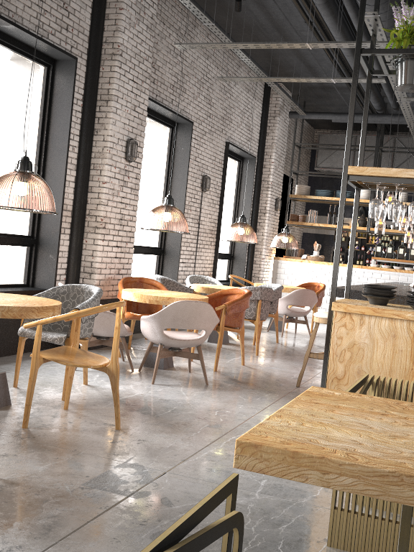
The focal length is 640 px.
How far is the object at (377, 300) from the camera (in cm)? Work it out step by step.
Edge pixels: (364, 296), (394, 298)
Actual span ≈ 22.7 cm
Apparent span = √((394 - 364)² + (298 - 296)²) = 30 px
Distance = focal length × actual span / apparent span = 640 × 22.7 / 30 = 484.3 cm
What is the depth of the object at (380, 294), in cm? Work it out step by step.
Edge pixels: (362, 292), (395, 296)
Actual span ≈ 24.8 cm
Apparent span = √((395 - 362)² + (296 - 292)²) = 33 px
Distance = focal length × actual span / apparent span = 640 × 24.8 / 33 = 481.0 cm
